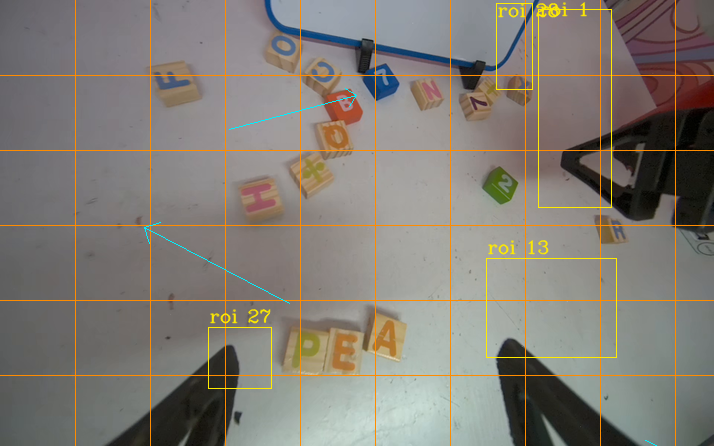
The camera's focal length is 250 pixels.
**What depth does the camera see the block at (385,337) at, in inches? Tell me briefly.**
8.1 inches, roughly.

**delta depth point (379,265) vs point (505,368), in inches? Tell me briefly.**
Around 5.9 inches, I think.

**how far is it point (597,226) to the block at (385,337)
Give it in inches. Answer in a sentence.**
I'd say 13.2 inches.

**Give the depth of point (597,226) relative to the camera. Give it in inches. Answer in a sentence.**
That's 13.2 inches.

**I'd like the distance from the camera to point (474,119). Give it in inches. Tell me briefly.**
Looks like 12.6 inches.

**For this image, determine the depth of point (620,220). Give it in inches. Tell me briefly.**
Depth: 13.0 inches.

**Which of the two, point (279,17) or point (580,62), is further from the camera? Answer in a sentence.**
It's point (580,62).

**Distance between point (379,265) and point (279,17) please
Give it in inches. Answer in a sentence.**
It comes to 9.8 inches.

